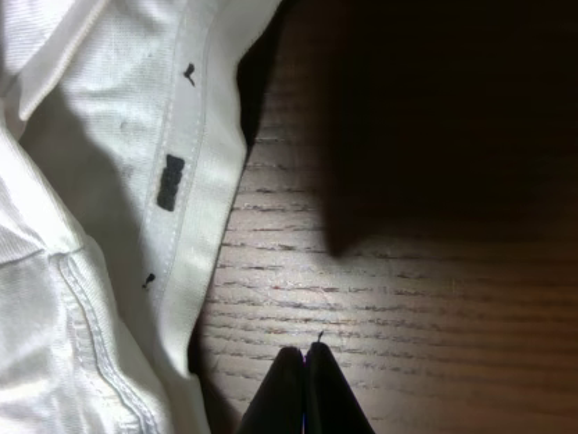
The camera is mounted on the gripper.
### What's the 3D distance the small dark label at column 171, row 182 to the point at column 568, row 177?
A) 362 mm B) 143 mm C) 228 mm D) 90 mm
D

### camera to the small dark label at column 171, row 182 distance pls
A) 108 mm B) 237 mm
A

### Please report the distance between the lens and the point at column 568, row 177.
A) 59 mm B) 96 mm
B

